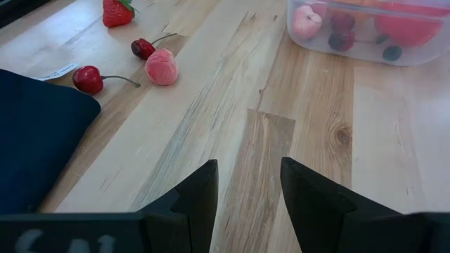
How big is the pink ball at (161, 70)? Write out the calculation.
True size: about 3.0 cm
Edge pixels: (155, 52), (167, 85)
Size in pixels = sqrt((167 - 155)^2 + (85 - 52)^2) = 35 px
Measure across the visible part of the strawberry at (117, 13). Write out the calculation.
True size: about 3.4 cm
Edge pixels: (103, 13), (134, 13)
Size in pixels = 134 - 103 = 31 px
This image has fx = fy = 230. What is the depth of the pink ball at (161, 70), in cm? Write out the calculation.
Distance = focal length * true size / size in pixels = 230 * 3.0 / 35 = 19.7 cm
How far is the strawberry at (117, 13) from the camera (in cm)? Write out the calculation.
Distance = focal length * true size / size in pixels = 230 * 3.4 / 31 = 25.2 cm
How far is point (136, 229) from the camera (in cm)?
3.6
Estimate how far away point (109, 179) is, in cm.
15.3
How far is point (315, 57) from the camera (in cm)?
23.4
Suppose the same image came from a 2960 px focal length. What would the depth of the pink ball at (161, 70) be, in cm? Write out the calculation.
Distance = focal length * true size / size in pixels = 2960 * 3.0 / 35 = 253.7 cm
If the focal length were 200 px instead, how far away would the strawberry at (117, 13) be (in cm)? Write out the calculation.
Distance = focal length * true size / size in pixels = 200 * 3.4 / 31 = 21.9 cm
